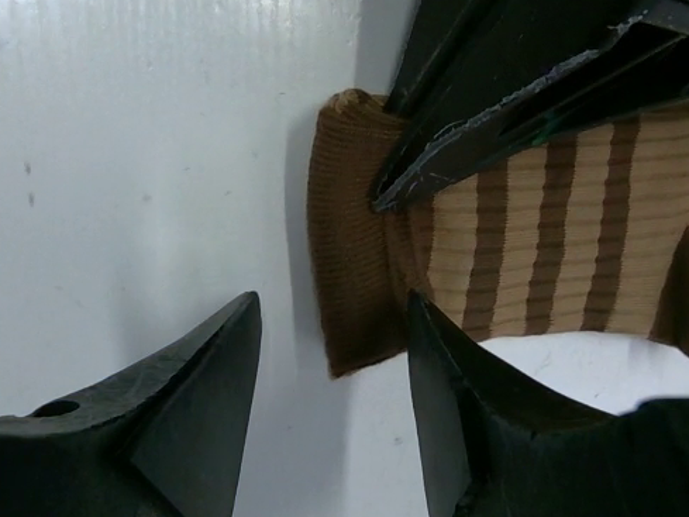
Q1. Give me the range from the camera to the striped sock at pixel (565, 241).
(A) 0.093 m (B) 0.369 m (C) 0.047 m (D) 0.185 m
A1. D

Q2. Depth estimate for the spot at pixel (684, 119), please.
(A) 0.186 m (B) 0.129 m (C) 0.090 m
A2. A

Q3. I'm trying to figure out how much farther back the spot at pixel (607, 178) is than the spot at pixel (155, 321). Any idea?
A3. 0.027 m

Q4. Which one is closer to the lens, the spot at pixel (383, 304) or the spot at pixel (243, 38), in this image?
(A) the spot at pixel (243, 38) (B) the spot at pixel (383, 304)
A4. A

